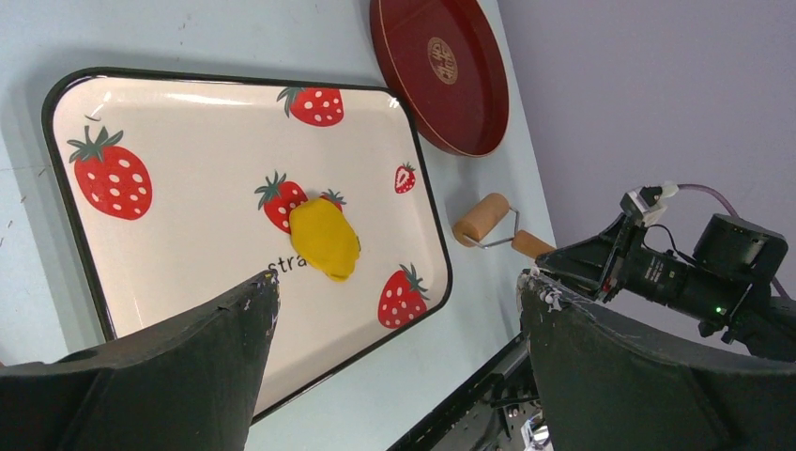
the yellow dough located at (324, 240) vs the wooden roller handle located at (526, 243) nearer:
yellow dough
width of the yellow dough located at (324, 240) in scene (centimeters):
5.6
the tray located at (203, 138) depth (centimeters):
31.8
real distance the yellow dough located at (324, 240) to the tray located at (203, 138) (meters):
0.133
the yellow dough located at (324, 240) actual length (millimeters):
83
